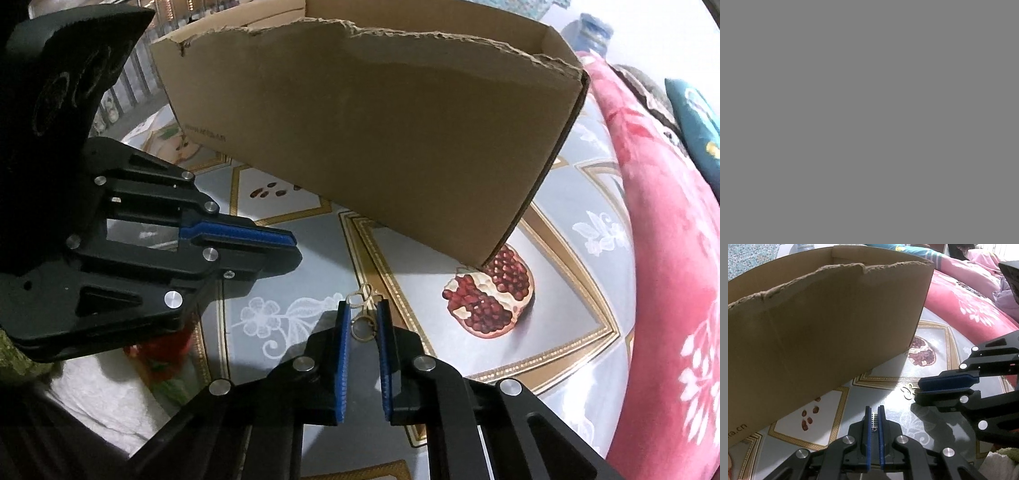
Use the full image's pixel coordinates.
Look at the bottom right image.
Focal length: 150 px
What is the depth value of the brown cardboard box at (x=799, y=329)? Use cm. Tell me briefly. The distance between the lens and the brown cardboard box at (x=799, y=329) is 7.6 centimetres.
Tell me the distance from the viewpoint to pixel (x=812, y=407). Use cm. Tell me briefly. From where the picture was taken, pixel (x=812, y=407) is about 12.6 centimetres away.
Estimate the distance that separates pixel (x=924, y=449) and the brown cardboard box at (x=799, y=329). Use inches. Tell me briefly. The 3D distance between pixel (x=924, y=449) and the brown cardboard box at (x=799, y=329) comes to 3.8 inches.
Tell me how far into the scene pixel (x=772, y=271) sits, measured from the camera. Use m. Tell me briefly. From the lens, pixel (x=772, y=271) is about 0.177 metres away.
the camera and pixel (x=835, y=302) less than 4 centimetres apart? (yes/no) No
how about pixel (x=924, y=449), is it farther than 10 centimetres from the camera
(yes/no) No
